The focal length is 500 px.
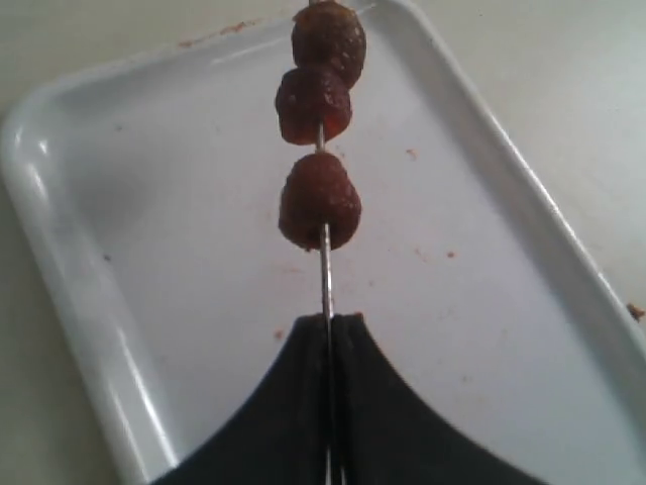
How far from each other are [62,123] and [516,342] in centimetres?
20.5

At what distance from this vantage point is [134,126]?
207mm

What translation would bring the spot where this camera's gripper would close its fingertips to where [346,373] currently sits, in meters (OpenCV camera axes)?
(0.003, -0.005, -0.031)

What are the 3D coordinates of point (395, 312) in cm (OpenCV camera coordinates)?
(3.0, 3.8, 20.2)

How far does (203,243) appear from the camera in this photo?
0.196 metres

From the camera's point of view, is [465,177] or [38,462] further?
[465,177]

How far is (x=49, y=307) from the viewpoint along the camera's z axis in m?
0.178

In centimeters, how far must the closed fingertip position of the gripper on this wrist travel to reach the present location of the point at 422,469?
6.0

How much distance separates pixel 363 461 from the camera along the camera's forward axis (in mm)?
63

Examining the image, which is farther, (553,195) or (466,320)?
(553,195)

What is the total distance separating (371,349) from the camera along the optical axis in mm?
97

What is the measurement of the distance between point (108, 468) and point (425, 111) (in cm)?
19.4

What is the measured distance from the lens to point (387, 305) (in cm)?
20.2

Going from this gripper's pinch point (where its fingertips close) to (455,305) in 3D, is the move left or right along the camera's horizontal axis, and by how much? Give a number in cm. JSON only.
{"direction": "right", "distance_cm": 5.5}

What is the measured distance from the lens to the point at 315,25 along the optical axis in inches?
5.30

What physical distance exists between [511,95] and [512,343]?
12.6 centimetres

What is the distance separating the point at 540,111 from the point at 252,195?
15.6 centimetres

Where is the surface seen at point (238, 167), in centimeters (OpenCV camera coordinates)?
(-3.5, -2.2, 21.0)

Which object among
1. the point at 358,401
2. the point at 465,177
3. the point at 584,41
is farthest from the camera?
the point at 584,41

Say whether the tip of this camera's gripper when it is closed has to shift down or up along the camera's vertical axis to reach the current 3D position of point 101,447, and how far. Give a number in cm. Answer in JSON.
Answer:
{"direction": "down", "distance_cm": 4.3}

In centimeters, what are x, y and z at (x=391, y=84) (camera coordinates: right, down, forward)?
(3.4, -6.5, 24.1)

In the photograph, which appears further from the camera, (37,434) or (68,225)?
(68,225)

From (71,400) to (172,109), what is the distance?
0.118m

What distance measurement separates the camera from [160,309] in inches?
7.24

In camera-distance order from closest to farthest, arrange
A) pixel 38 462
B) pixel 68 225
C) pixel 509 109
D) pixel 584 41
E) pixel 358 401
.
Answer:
pixel 358 401, pixel 38 462, pixel 68 225, pixel 509 109, pixel 584 41

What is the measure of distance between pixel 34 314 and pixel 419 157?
0.167m

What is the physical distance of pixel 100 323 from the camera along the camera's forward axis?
17.6 cm
